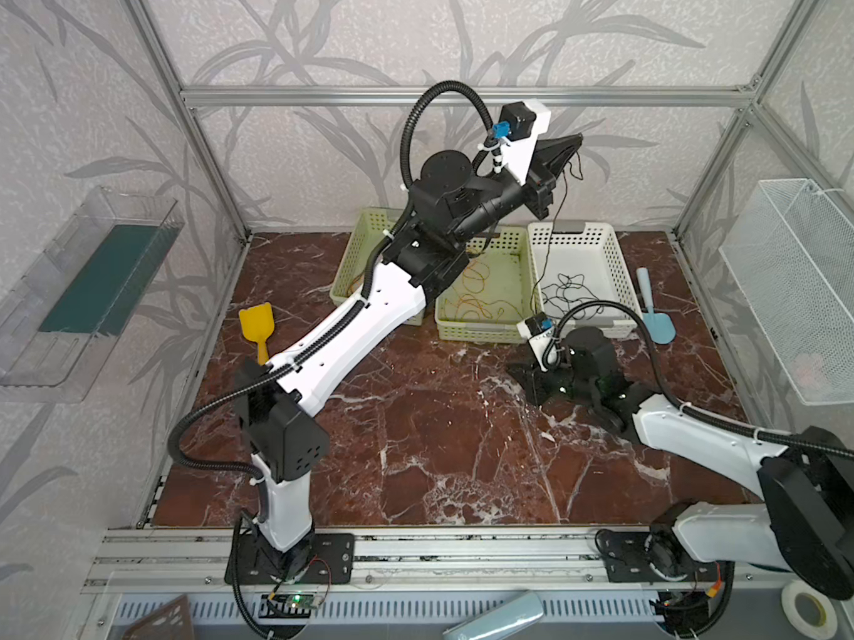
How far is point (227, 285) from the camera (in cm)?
118.2
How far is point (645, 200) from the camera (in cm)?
122.0
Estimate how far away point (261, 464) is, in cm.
53.0
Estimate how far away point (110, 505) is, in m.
0.788
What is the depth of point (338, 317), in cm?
49.9
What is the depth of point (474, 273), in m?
1.143
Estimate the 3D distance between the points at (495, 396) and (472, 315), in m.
0.195
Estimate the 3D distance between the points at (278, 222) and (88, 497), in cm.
72.8
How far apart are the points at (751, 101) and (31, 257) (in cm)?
130.4
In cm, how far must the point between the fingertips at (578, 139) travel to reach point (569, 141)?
2.1
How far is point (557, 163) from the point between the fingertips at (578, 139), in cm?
3.9
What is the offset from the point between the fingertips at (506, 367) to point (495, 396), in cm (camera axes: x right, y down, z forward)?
-1.3, 7.4, 7.3
